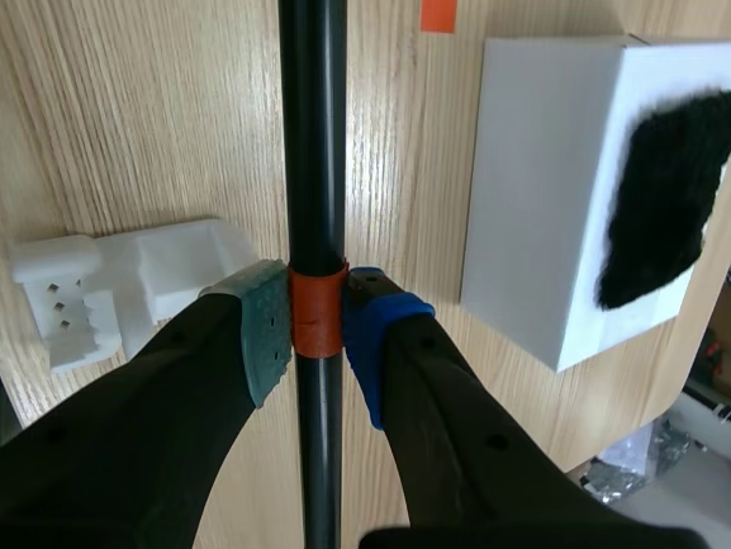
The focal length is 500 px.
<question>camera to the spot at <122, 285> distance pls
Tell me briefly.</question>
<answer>Roughly 6.9 inches.</answer>
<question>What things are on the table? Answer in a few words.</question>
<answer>Black rod with an orange band, white box with a black fuzzy patch, white plastic piece, orange patch</answer>
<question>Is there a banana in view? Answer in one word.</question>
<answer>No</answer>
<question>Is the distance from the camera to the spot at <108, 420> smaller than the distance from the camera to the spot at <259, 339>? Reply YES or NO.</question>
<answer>YES</answer>
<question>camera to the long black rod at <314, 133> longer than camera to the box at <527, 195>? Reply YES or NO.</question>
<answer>NO</answer>
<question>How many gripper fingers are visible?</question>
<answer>Two</answer>
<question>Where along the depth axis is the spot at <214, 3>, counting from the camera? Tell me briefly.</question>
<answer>Somewhere near 7.0 inches.</answer>
